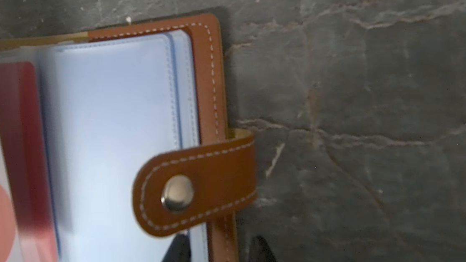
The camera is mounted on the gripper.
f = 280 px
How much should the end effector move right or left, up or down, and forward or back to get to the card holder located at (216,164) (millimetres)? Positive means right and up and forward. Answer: [+0, +30, +5]
